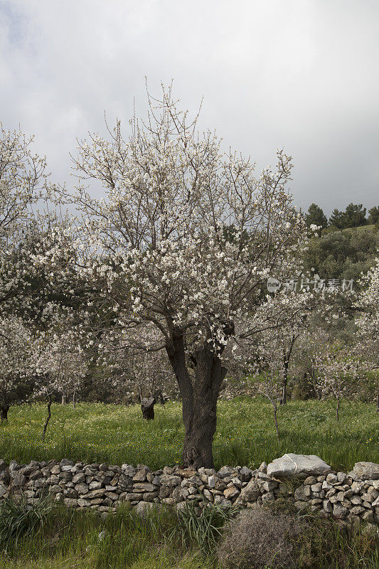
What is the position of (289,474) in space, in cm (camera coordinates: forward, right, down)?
(748, 193, 364)

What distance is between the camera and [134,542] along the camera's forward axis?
686 centimetres

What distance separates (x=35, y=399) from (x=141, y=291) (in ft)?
79.7

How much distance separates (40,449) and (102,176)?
7.23 m

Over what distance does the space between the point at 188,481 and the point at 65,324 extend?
6.98 m

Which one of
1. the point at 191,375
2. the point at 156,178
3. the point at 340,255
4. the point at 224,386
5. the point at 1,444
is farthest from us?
the point at 340,255

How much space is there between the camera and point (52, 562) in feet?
20.2

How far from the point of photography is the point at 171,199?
9227 mm

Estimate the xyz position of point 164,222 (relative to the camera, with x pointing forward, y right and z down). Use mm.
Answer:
(9203, -588, -1470)

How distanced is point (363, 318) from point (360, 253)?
35.1m

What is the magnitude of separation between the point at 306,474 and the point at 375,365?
1331 centimetres

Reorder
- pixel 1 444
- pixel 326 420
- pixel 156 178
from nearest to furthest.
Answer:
pixel 156 178
pixel 1 444
pixel 326 420

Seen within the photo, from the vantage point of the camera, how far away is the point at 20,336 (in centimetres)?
1923

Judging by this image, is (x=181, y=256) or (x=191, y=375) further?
(x=191, y=375)

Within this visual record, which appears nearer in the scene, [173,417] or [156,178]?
[156,178]

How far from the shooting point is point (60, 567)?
6.01 meters

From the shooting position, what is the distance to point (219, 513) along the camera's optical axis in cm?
735

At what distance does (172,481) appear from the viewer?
8062 millimetres

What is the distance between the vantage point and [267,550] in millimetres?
5977

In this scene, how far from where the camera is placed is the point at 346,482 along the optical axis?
7.30 m

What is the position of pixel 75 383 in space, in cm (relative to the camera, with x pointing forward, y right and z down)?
(1877, -552, 474)

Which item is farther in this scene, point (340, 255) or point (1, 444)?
point (340, 255)

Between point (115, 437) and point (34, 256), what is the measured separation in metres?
7.99
